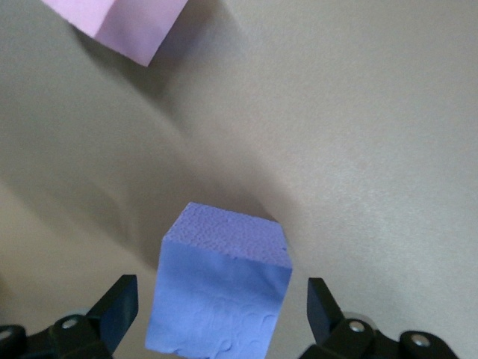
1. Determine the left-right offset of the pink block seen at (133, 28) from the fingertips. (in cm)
left 3.7
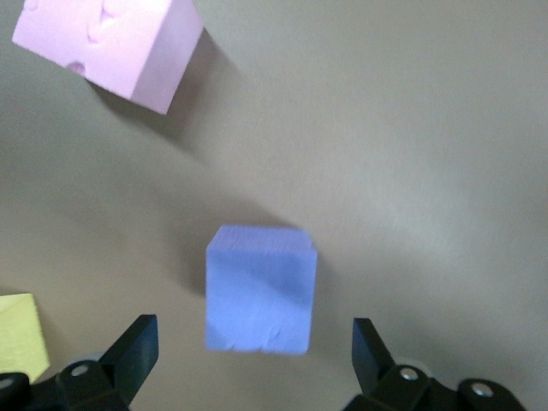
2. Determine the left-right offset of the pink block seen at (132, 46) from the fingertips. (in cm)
left 5.8
